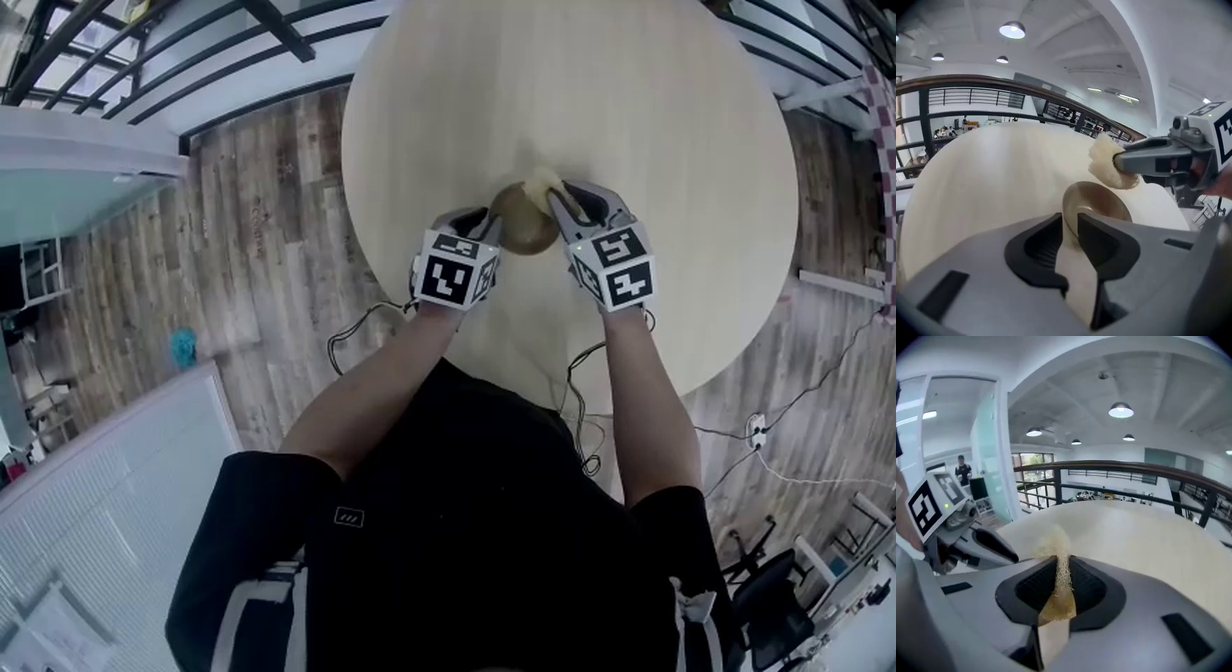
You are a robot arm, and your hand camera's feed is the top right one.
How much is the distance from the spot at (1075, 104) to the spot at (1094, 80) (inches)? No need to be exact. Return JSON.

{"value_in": 185}

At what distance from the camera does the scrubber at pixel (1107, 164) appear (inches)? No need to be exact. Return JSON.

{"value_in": 5}

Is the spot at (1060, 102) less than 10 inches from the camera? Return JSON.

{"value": false}

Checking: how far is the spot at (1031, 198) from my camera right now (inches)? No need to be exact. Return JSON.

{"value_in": 7}

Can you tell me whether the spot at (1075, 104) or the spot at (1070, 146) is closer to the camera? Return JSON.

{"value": "spot at (1070, 146)"}

